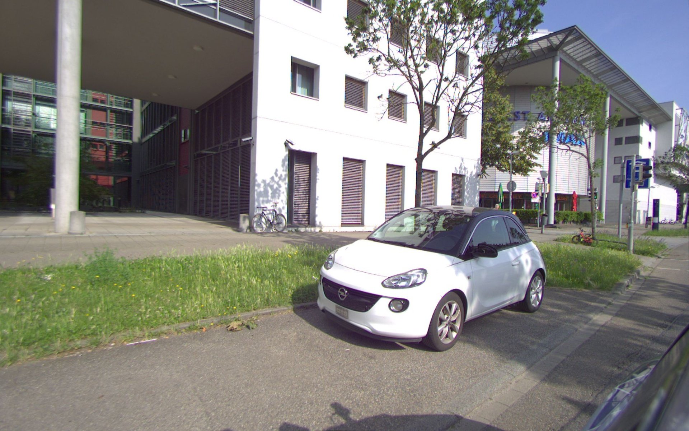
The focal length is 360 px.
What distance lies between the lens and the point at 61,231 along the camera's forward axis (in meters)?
10.2

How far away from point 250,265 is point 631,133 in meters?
69.2

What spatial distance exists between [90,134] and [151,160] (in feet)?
30.6

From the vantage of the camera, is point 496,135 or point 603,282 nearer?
point 603,282

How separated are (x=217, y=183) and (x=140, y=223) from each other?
6.39 metres

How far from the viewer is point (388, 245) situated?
4.23 meters

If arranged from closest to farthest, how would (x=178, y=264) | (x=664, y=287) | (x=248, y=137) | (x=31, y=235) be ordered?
(x=178, y=264) < (x=664, y=287) < (x=31, y=235) < (x=248, y=137)

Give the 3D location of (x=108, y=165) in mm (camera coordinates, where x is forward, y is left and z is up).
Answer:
(38996, 25327, 4868)

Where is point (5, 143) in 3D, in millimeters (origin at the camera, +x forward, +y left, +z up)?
(33893, 31780, 6244)

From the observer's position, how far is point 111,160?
128 ft

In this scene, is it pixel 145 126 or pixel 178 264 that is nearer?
pixel 178 264

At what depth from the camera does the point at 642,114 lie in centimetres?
5445

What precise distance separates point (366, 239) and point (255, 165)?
9.18 meters

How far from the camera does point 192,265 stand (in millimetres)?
5734

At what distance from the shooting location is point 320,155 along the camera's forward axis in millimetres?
14648

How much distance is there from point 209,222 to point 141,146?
27.8m

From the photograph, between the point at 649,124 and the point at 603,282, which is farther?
the point at 649,124

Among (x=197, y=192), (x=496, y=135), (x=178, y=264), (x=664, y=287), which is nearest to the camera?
(x=178, y=264)

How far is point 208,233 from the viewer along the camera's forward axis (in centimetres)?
1146

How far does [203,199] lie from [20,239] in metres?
14.3

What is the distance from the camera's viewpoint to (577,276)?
7.33 m

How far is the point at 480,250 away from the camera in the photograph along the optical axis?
4.05 meters

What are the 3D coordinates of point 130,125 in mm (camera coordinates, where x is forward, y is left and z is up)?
(40132, 23621, 9267)
